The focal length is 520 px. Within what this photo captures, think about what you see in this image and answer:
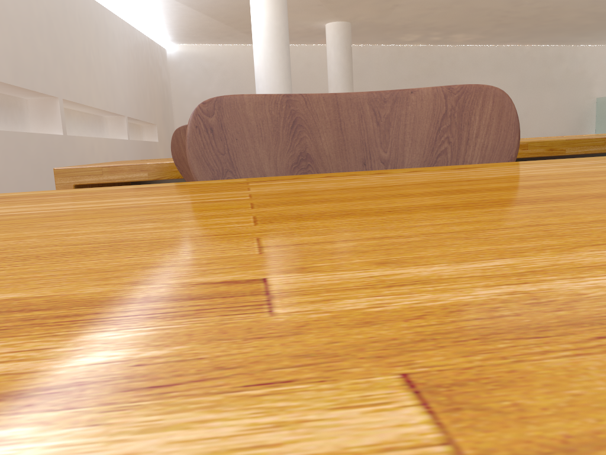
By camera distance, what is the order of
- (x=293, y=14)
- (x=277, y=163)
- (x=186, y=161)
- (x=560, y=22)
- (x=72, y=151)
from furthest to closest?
(x=560, y=22) > (x=293, y=14) > (x=72, y=151) > (x=186, y=161) > (x=277, y=163)

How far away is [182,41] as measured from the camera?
9.70 m

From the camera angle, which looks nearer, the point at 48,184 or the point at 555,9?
the point at 48,184

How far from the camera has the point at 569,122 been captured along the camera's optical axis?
11.1 m

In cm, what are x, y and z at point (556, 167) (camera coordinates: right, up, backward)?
(18, 4, -37)

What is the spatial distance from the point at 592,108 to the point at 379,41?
490 cm

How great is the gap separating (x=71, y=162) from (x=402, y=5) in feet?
19.4

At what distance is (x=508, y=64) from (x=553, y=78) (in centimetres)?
103

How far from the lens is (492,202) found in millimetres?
201

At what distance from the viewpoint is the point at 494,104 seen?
24.4 inches

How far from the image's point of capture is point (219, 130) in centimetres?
59

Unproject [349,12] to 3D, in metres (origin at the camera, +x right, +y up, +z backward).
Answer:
(0.72, 3.31, -8.08)

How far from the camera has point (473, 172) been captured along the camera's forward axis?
0.37 meters

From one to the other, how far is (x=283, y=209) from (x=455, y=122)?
1.51 ft

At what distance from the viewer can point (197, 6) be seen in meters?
7.36

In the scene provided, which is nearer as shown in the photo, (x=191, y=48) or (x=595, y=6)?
(x=595, y=6)

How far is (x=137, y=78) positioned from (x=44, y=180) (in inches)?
148

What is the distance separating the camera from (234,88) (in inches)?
403

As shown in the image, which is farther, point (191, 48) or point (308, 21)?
point (191, 48)

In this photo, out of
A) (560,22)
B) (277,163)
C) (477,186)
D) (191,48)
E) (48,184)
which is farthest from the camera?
(191,48)

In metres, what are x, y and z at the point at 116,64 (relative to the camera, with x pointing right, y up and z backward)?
(-1.99, 1.74, -5.61)

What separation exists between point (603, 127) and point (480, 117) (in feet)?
39.8

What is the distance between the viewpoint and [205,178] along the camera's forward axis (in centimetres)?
58
